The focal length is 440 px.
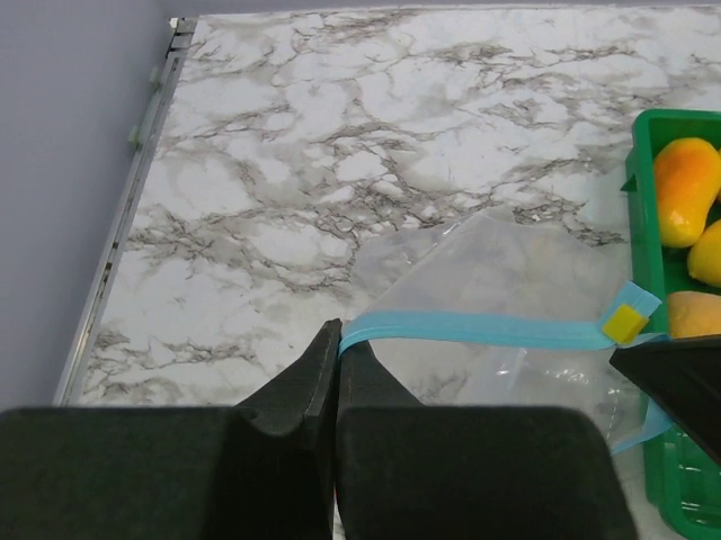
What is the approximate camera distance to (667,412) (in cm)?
22.3

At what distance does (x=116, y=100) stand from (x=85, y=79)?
0.050 metres

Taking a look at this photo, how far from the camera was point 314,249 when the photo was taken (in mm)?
483

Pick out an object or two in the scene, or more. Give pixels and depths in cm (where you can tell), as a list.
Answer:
- yellow slider (622, 322)
- zip-top bag (507, 264): 45.2 cm

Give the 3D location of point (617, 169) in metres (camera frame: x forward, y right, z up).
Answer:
(0.475, 0.276, 0.116)

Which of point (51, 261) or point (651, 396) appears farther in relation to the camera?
point (51, 261)

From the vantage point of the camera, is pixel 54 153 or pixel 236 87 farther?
pixel 236 87

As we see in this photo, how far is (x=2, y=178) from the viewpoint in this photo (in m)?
0.427

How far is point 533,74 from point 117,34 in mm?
528

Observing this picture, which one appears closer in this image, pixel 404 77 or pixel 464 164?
pixel 464 164

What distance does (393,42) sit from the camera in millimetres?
574

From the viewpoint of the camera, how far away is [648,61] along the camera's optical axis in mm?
520

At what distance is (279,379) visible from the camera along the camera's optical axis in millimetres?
94

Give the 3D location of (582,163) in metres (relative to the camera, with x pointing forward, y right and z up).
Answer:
(0.482, 0.241, 0.123)

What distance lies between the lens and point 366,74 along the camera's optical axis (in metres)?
0.560

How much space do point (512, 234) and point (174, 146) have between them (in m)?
0.424

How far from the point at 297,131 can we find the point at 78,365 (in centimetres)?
36.5

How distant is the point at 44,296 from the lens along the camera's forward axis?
1.569 feet
